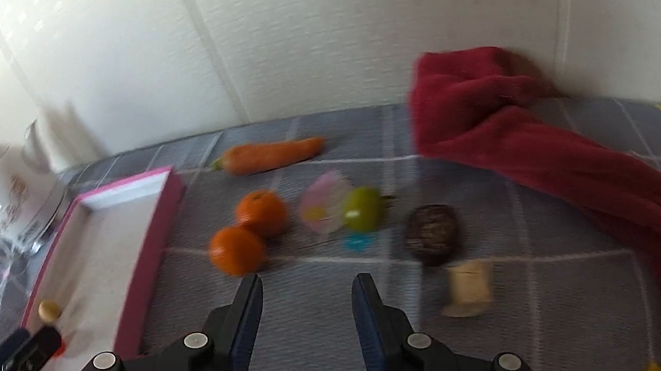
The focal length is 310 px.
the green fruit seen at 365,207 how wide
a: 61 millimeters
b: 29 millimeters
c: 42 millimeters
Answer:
b
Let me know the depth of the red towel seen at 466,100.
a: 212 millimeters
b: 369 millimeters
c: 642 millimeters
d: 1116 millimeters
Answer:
a
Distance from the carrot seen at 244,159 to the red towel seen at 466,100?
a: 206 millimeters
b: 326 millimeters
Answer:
a
